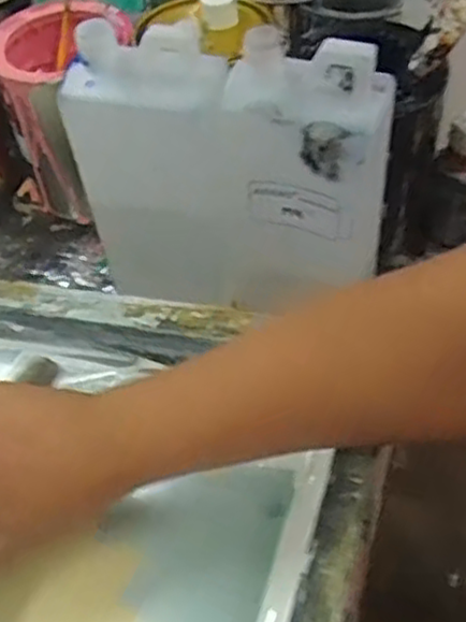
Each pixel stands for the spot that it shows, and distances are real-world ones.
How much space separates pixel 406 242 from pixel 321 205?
0.135 meters

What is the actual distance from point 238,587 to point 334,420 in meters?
0.122

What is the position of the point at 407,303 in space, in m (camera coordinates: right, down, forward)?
(0.076, -0.004, 0.332)

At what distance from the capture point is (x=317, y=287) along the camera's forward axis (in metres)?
0.533

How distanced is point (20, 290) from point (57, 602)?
0.692 ft

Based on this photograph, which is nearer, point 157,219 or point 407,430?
point 407,430

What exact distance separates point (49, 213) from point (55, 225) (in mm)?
11

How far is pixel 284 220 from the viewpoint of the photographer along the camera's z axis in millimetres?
492

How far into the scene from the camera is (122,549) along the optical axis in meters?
0.440

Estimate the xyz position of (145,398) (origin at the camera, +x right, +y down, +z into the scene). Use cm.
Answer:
(-4.4, 4.3, 38.2)

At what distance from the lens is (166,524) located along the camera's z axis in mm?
449

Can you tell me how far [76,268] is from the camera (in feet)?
2.060

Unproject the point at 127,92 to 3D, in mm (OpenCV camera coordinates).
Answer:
(-63, -130, 448)

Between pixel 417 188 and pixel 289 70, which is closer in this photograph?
pixel 289 70

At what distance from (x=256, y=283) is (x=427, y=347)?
225 mm

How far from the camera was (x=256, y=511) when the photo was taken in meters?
0.444

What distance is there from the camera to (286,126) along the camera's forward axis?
42.9 centimetres

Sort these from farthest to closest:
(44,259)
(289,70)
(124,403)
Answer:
(44,259), (289,70), (124,403)

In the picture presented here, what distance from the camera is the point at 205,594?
41.9 cm

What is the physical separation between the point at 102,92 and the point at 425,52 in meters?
0.207

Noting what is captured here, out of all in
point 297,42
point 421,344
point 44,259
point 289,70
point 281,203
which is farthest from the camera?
point 44,259

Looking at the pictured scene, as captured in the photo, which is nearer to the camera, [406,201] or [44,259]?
[406,201]

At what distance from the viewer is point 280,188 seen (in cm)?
46.9
